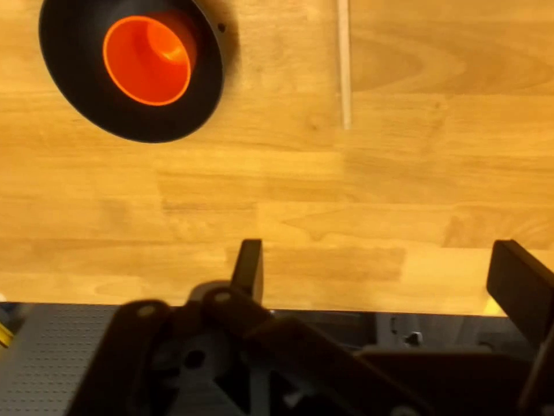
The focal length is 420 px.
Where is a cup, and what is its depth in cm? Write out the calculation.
Position in the image: (147, 60)
Edges: (105, 64), (196, 55)
Apparent span = √((196 − 105)² + (64 − 55)²) = 91 px
Physical span ≈ 9.2 cm
Distance from the camera = focal length × physical span ÷ apparent span = 420 × 9.2 ÷ 91 = 42.5 cm
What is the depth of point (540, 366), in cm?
8.0
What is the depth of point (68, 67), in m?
0.448
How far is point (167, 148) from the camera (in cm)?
53.6
